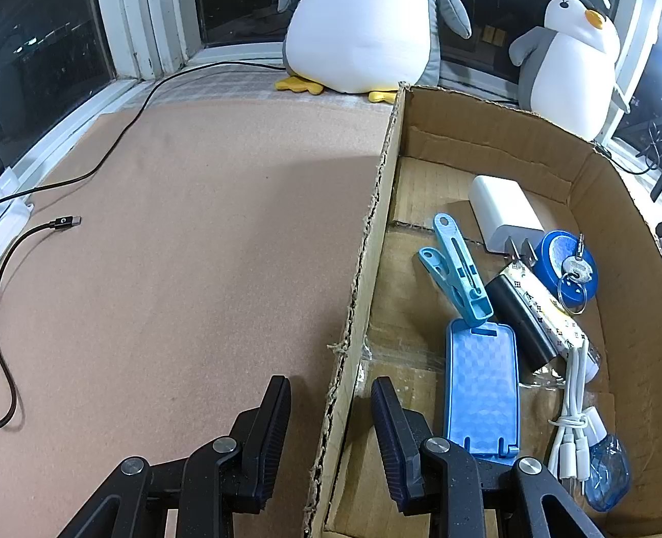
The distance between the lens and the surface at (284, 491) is 0.103 metres.
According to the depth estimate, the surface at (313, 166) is 0.223 metres from the camera.
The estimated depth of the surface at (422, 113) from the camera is 0.201 metres.
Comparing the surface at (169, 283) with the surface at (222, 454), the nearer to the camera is the surface at (222, 454).
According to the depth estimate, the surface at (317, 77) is 0.297 metres from the camera.
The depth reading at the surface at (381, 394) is 0.102 metres.
